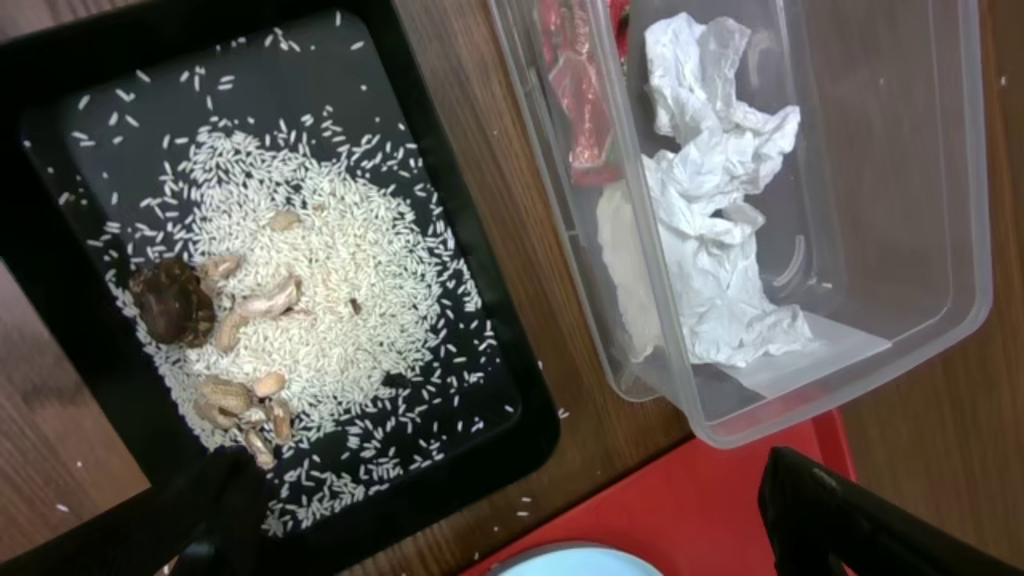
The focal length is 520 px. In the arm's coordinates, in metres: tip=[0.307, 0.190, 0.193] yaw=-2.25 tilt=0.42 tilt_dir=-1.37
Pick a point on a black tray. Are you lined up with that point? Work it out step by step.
Black tray: at (76, 56)
Going straight down, the gripper lands at: (411, 300)
Gap right in the picture ≈ -0.146 m
Gap up in the picture ≈ 0.116 m
Picture right, in the arm's axes = (cos(yaw), sin(yaw)) = (cos(-2.25), sin(-2.25)) = (-0.628, -0.778)
Picture up, in the arm's axes = (-sin(yaw), cos(yaw)) = (0.778, -0.628)
Move = gap right * picture right + gap up * picture up = -0.146 * (-0.628, -0.778) + 0.116 * (0.778, -0.628) = (0.182, 0.041) m
Goal = tip + move = (0.307, 0.190) + (0.182, 0.041) = (0.489, 0.231) m
Length of the move = sqrt(0.182^2 + 0.041^2) = 0.187 m
Lined up (within 0.02 m)? 0.187 >= 0.02, so no
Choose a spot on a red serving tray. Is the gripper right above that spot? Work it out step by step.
Red serving tray: at (677, 517)
Going straight down, the gripper lands at: (411, 300)
Gap right in the picture ≈ 0.183 m
Gap up in the picture ≈ -0.165 m
Picture right, in the arm's axes = (cos(yaw), sin(yaw)) = (cos(-2.25), sin(-2.25)) = (-0.628, -0.778)
Picture up, in the arm's axes = (-sin(yaw), cos(yaw)) = (0.778, -0.628)
Move = gap right * picture right + gap up * picture up = 0.183 * (-0.628, -0.778) + (-0.165) * (0.778, -0.628) = (-0.243, -0.039) m
Goal = tip + move = (0.307, 0.190) + (-0.243, -0.039) = (0.064, 0.151) m
Length of the move = sqrt((-0.243)^2 + (-0.039)^2) = 0.246 m
Lined up (within 0.02 m)? 0.246 >= 0.02, so no
